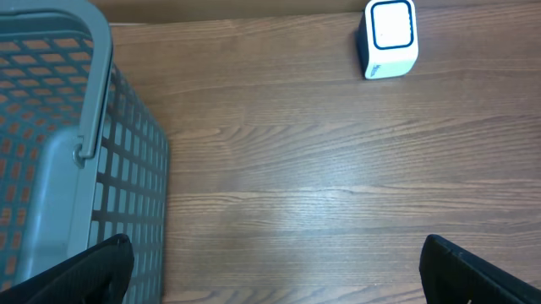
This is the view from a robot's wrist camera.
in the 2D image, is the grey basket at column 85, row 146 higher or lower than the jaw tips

higher

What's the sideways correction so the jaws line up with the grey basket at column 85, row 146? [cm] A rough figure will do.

left 16 centimeters

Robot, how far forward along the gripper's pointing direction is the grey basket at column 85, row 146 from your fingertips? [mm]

about 136 millimeters

